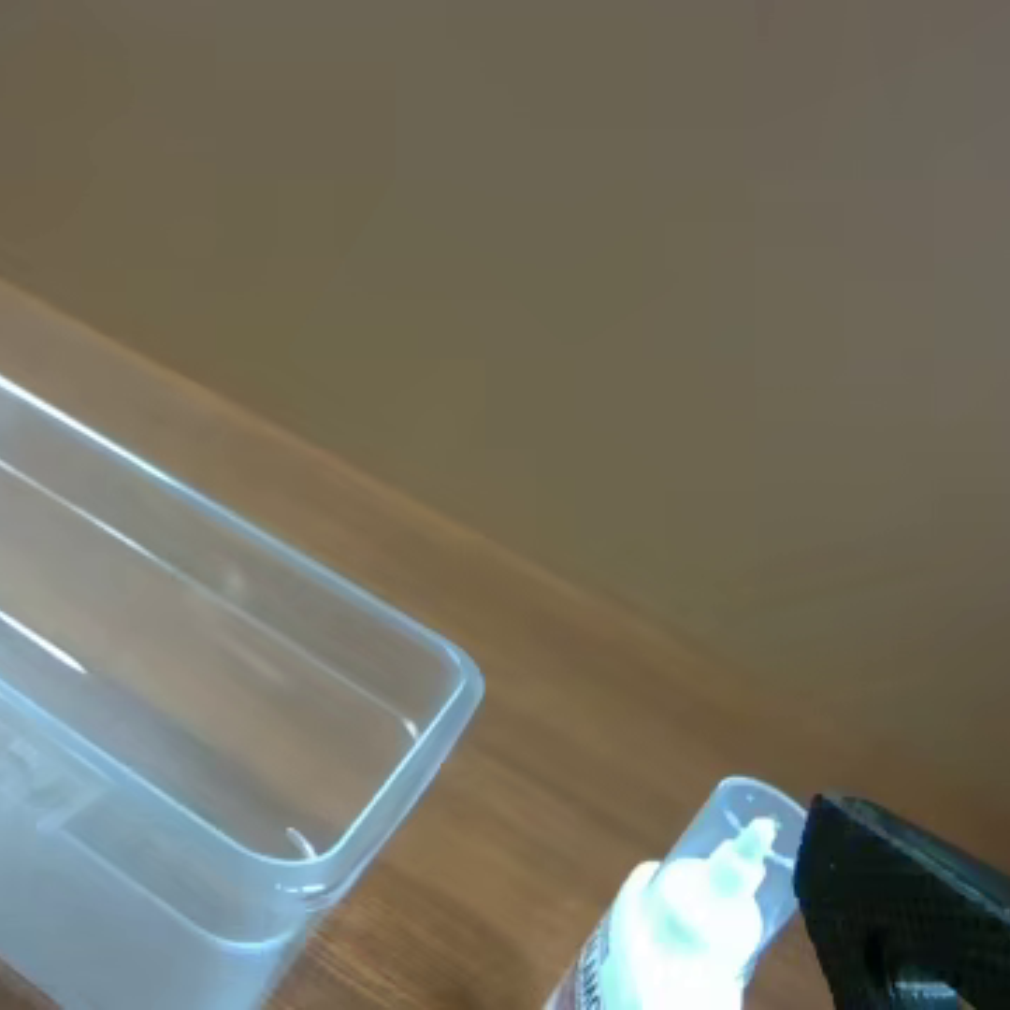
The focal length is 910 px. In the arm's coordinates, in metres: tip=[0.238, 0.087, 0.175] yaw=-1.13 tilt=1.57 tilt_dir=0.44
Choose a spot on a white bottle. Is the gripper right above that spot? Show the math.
White bottle: at (705, 907)
Going straight down, the gripper lands: below the image
Error right in the image ≈ 0.111 m
Error up in the image ≈ 0.088 m
Image right, in the arm's axes = (cos(yaw), sin(yaw)) = (cos(-1.13), sin(-1.13)) = (0.427, -0.904)
Image up, in the arm's axes = (-sin(yaw), cos(yaw)) = (0.904, 0.427)
Move = error right × image right + error up × image up = 0.111 × (0.427, -0.904) + 0.088 × (0.904, 0.427) = (0.127, -0.063) m
Goal = tip + move = (0.238, 0.087) + (0.127, -0.063) = (0.365, 0.024) m
Distance to move = √(0.127² + (-0.063)²) = 0.142 m
Lined up (within 0.02 m)? 0.142 ≥ 0.02, so no
